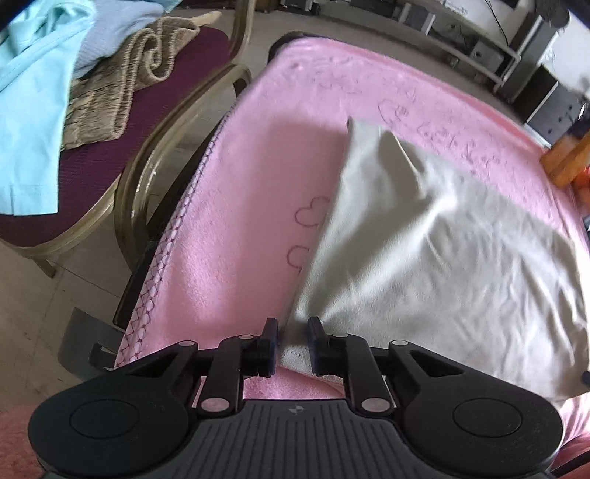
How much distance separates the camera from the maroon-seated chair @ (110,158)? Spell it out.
Sixteen centimetres

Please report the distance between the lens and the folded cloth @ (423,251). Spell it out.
Twenty centimetres

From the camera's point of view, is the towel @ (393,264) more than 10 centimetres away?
Yes

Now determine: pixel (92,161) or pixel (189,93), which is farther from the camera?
Pixel (189,93)

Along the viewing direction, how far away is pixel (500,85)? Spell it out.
One hundred forty-four centimetres

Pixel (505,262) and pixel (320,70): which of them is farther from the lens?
Pixel (320,70)

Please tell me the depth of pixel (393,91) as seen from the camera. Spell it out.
Thirty-four centimetres

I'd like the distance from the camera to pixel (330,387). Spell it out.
Sixteen centimetres

